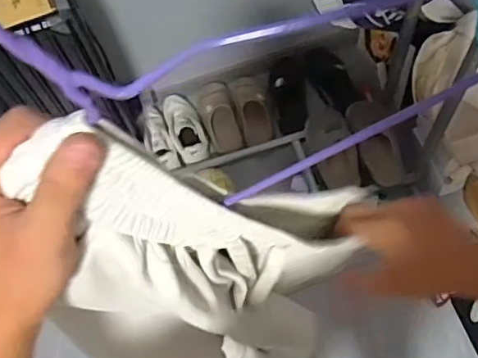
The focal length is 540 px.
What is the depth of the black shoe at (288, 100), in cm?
183.9
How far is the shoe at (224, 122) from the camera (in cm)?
180.9
